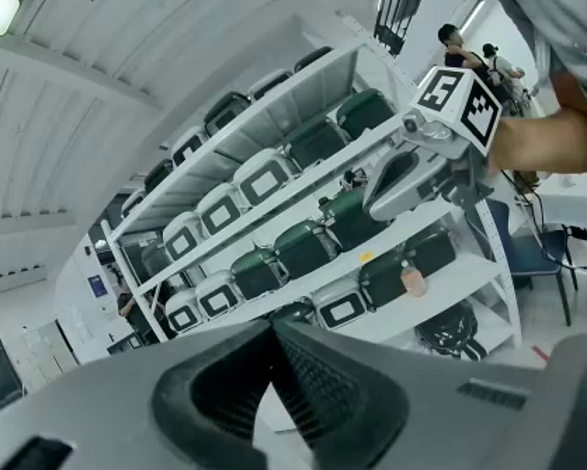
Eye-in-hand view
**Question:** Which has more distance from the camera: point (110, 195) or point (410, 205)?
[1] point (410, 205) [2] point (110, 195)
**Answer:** 2

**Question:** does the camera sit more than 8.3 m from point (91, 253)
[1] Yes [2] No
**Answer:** 2

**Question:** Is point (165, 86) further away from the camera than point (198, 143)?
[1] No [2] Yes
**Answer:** 2

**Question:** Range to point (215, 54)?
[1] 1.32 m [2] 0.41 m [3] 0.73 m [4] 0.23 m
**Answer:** 1

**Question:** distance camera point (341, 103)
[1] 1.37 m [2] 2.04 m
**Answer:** 1

